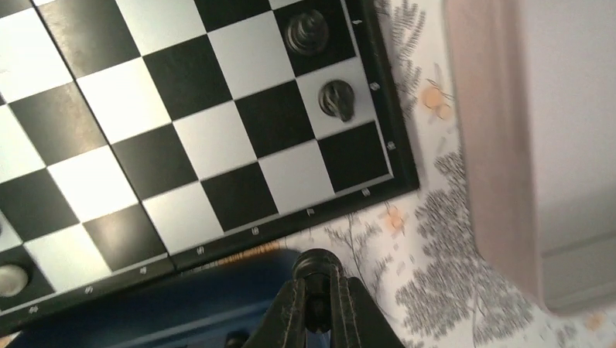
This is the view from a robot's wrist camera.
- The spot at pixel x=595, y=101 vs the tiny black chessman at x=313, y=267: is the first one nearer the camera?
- No.
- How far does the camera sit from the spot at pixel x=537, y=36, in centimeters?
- 18.4 cm.
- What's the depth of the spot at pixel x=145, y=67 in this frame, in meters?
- 0.154 m.
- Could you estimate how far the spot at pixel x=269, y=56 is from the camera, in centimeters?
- 15.7 cm.
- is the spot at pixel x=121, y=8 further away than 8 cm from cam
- Yes.
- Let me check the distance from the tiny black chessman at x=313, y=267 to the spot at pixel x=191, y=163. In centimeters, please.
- 9.9 cm.
